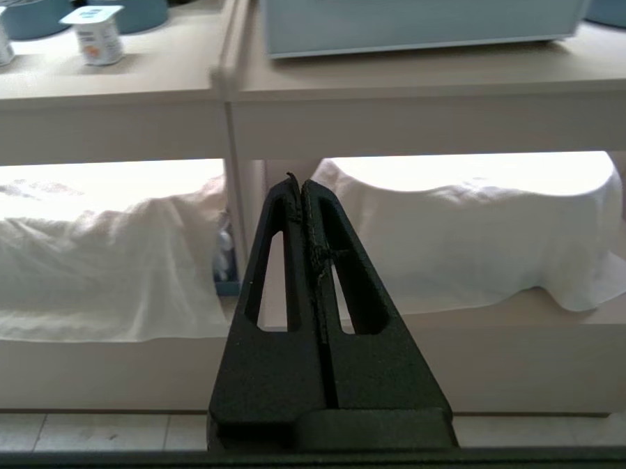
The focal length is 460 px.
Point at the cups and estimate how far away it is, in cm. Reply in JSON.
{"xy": [97, 34], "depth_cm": 57.7}
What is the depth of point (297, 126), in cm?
56.6
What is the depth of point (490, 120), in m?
0.55
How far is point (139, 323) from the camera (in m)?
0.89
